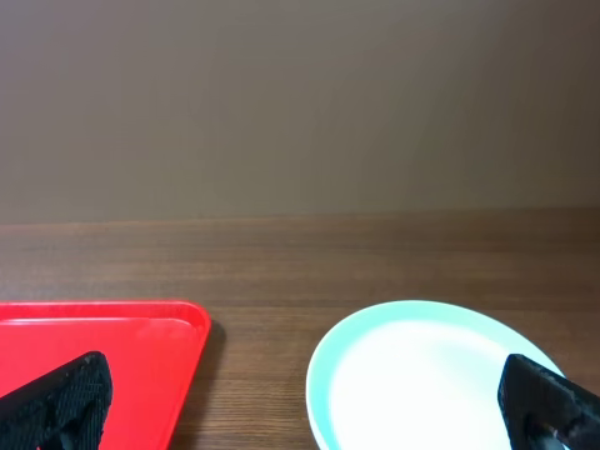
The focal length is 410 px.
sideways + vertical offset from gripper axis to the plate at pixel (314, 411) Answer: 0.6cm to the right, then 16.2cm down.
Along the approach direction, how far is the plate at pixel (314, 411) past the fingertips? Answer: Approximately 12.7cm.
